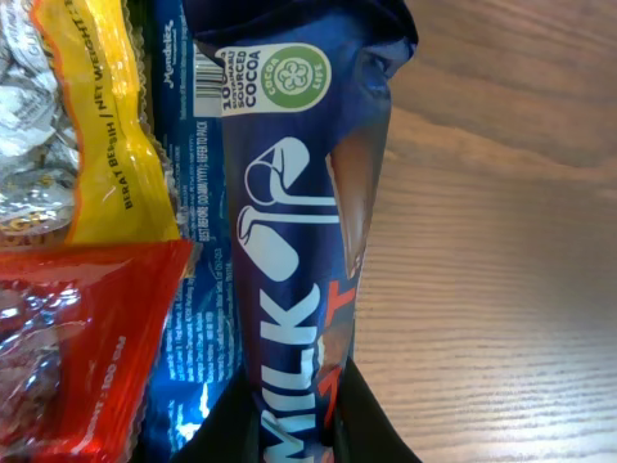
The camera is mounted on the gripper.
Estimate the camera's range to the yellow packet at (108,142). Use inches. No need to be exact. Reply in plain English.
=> The depth of the yellow packet at (108,142) is 4 in.
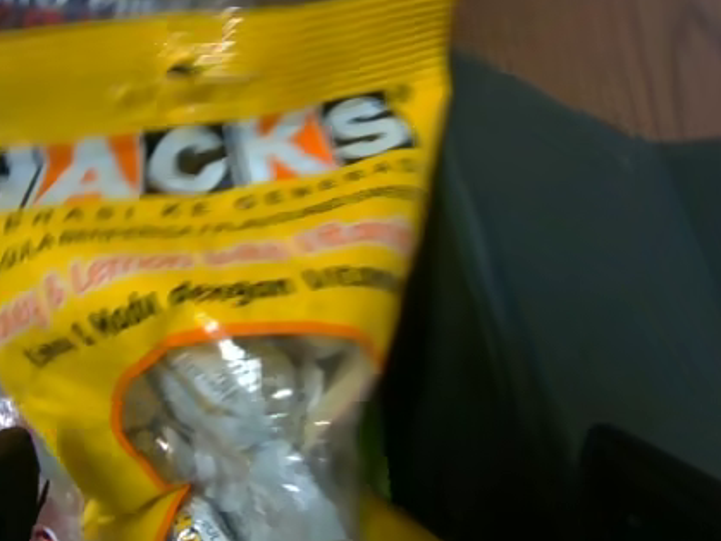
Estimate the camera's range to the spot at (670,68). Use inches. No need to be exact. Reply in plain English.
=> The depth of the spot at (670,68) is 11 in.
